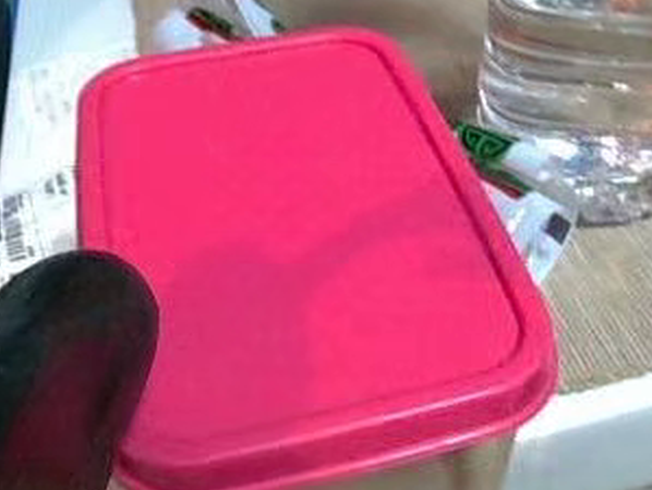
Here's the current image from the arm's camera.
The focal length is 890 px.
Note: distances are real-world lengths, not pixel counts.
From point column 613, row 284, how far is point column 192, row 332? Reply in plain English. Straight-line distance, point column 613, row 284 to point column 192, row 332: 12.8 centimeters.
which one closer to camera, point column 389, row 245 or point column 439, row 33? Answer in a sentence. From the camera's viewpoint, the closer of point column 389, row 245 and point column 439, row 33 is point column 389, row 245.
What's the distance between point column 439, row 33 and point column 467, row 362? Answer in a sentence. The estimated distance from point column 467, row 362 to point column 439, row 33 is 21.8 centimeters.
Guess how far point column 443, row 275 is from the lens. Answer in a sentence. The camera's distance to point column 443, row 275 comes out to 14.4 centimeters.
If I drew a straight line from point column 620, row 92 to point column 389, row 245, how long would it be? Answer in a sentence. Between point column 620, row 92 and point column 389, row 245, the distance is 8.5 centimeters.
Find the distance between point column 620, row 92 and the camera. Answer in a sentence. In camera coordinates, point column 620, row 92 has a depth of 20.2 centimeters.
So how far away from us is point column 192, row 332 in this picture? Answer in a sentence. Relative to the camera, point column 192, row 332 sits at a depth of 13.9 centimeters.
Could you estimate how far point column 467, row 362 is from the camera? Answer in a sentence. From where the picture was taken, point column 467, row 362 is about 13.1 centimeters away.
